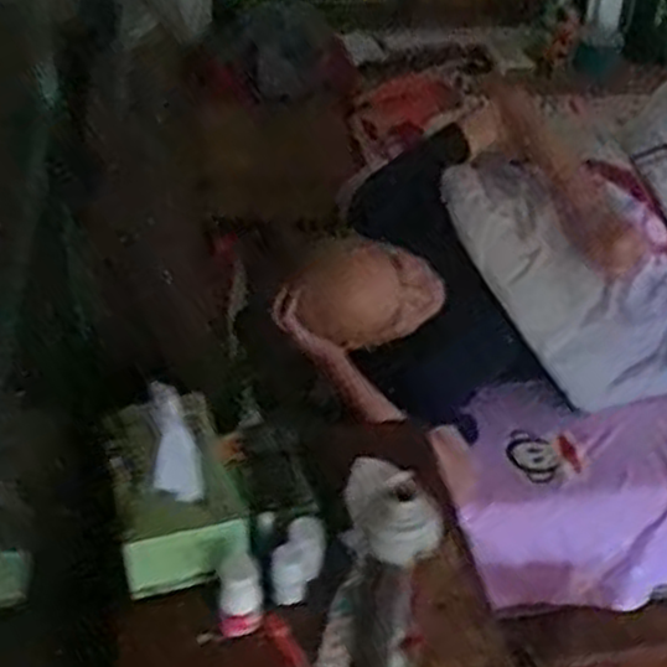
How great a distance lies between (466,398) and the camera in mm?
1561

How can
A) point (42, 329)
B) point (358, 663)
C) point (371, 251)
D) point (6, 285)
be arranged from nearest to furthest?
point (358, 663), point (6, 285), point (42, 329), point (371, 251)

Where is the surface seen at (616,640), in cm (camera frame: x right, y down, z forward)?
(53.2, 57.6, 176.4)

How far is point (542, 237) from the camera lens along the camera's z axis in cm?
158.1

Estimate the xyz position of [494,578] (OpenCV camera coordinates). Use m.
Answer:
(0.245, 0.373, 1.432)

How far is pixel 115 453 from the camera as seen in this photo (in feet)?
3.379

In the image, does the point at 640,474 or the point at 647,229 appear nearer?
the point at 640,474

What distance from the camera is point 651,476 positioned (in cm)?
148.3

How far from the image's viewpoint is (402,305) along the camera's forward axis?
1400 millimetres

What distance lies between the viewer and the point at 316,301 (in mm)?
1434

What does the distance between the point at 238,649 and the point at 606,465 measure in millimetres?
778

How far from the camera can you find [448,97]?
239.6cm

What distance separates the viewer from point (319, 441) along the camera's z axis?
1.149m

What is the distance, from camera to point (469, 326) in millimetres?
1572

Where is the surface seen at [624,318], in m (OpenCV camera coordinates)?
(0.488, -0.026, 1.593)

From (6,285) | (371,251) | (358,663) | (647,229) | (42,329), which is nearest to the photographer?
(358,663)

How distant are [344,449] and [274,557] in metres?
0.206

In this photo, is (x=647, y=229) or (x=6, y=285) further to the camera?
(x=647, y=229)

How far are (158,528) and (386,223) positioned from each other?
810mm

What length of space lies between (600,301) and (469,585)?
727mm

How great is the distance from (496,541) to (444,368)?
30.2 cm

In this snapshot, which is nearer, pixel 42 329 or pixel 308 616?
pixel 308 616

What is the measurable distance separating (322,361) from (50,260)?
1.394 ft
